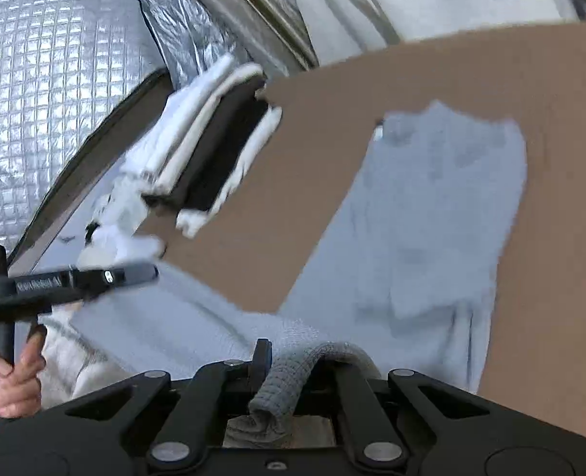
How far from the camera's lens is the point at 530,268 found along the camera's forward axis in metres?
0.279

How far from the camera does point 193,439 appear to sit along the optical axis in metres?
0.058

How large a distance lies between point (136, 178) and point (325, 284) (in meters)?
0.537

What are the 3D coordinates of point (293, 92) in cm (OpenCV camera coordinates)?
(0.6, -39.9, 93.3)

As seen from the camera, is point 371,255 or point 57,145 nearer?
point 371,255

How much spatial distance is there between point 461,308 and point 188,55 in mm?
1408

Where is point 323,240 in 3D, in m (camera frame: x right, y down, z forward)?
(0.041, 0.003, 0.484)

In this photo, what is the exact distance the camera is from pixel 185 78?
51.77 inches

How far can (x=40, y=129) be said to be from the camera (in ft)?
3.281

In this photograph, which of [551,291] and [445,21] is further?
[445,21]

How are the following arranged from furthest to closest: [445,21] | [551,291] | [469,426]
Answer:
[445,21], [551,291], [469,426]

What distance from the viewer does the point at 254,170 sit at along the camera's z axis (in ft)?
2.484

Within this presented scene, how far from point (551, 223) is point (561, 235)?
0.019m

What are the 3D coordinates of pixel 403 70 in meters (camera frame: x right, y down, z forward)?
(0.224, -0.340, 0.648)

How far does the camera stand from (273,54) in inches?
53.52

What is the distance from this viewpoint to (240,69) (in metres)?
0.768

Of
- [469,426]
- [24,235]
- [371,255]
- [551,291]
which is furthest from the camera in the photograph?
[24,235]

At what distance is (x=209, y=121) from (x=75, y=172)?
0.764 meters

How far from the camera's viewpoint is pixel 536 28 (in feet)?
1.563

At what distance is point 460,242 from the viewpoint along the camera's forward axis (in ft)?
1.136

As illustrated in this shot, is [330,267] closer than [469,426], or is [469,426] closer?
[469,426]

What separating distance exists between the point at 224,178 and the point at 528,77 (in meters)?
0.628

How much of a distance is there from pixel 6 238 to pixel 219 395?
1343 mm
